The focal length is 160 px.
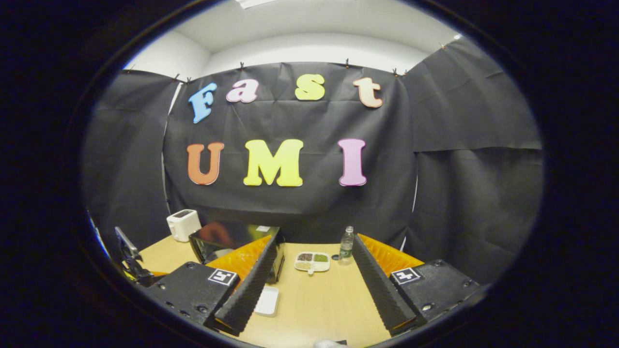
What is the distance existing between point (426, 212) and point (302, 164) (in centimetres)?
79.0

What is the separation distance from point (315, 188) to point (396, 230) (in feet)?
2.05

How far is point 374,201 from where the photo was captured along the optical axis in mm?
846

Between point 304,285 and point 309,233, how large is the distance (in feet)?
1.39

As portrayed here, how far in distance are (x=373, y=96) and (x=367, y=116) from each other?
177mm

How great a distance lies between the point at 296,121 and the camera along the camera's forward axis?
84.9 cm

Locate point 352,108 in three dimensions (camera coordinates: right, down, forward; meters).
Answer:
(0.253, -0.444, 0.830)

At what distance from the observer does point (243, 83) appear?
81.7 centimetres

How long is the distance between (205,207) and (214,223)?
367mm

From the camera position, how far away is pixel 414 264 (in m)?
0.07

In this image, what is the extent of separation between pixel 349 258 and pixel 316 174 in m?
0.52

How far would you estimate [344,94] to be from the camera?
834 mm

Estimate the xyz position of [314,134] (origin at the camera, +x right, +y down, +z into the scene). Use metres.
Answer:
(0.028, -0.253, 0.853)

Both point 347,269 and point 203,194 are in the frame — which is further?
point 203,194

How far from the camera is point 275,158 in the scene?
856 millimetres

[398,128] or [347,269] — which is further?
[398,128]

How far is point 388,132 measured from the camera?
2.737 ft

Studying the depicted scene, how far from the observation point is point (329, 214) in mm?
849

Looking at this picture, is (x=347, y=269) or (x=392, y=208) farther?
(x=392, y=208)

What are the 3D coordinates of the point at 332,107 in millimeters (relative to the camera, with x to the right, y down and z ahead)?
(132, -443, 840)

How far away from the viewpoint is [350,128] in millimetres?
844
